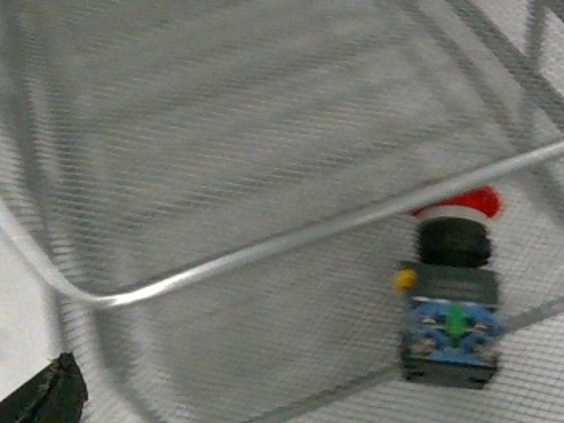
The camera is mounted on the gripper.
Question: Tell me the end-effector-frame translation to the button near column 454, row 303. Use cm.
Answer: right by 6.9 / down by 9.3 / forward by 14.3

